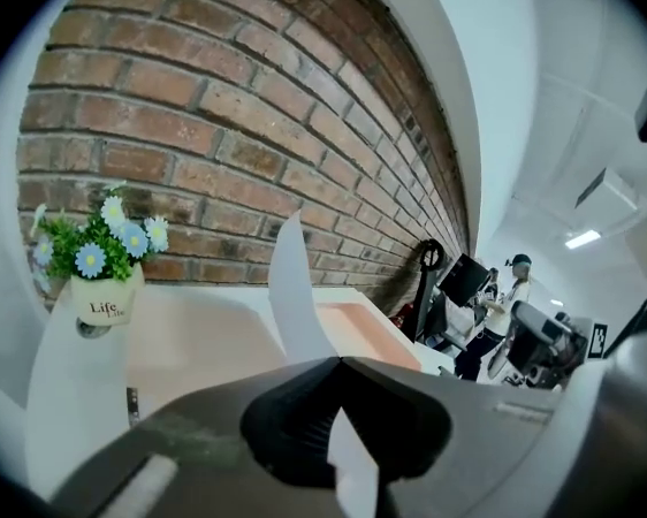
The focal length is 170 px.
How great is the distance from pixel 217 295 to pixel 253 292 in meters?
0.09

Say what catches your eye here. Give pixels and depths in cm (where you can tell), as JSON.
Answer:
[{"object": "brick wall", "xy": [251, 142], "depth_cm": 25.0}, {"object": "sheet", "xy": [290, 294]}]

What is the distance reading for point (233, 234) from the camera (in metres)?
0.32

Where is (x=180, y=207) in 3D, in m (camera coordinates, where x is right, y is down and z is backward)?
(-0.236, -0.086, -0.240)

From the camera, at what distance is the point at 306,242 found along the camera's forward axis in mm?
438

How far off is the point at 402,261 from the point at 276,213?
72.4 cm

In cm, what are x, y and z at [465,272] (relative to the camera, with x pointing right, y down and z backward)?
(144.5, 12.0, -144.8)

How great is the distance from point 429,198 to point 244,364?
2.809 feet

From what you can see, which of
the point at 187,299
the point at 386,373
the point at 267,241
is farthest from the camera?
the point at 267,241

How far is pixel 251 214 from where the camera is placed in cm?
32.2

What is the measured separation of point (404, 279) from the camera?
1.04 metres

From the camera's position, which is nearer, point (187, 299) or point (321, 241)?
point (187, 299)

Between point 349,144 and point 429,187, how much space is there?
469 mm

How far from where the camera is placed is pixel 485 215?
101.9 cm

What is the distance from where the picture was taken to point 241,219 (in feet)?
1.03

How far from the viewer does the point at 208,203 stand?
266 millimetres

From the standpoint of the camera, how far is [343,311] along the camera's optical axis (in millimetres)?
474

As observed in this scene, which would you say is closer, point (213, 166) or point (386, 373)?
point (386, 373)
